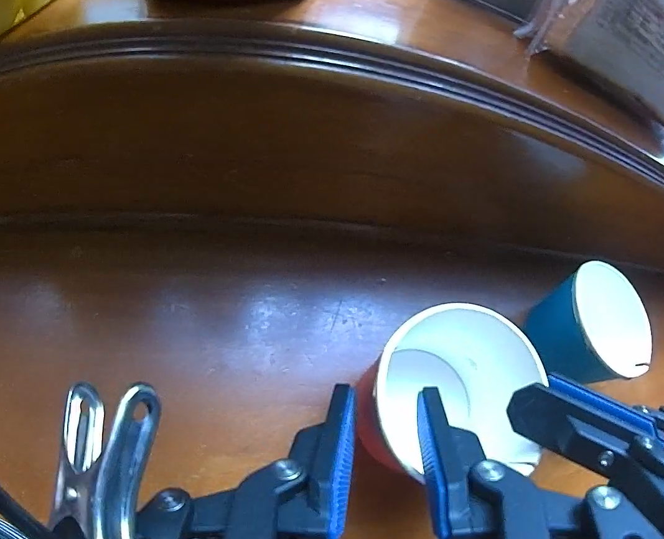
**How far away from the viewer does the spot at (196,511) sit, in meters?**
0.067 m

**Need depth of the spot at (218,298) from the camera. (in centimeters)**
15.8 cm

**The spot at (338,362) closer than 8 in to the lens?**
yep

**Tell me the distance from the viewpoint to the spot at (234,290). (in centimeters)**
16.2 cm

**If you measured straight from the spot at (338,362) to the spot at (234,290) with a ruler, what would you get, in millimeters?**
54 mm

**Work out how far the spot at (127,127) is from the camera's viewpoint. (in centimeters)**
12.1 cm

